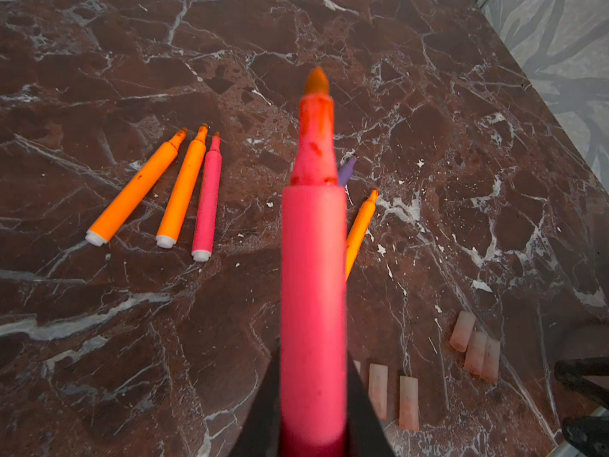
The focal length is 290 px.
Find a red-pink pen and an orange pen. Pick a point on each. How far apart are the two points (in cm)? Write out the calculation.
Red-pink pen: at (313, 203), depth ~ 6.4 cm
Orange pen: at (107, 225), depth ~ 22.1 cm
Difference across the image ~ 15.9 cm
Depth difference = 22.1 - 6.4 = 15.7 cm
Straight-line distance = sqrt(difference across the image**2 + depth difference**2) = sqrt(15.9**2 + 15.7**2) = 22.3 cm
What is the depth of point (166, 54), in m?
0.323
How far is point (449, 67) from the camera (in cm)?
52.1
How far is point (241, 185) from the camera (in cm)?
28.8
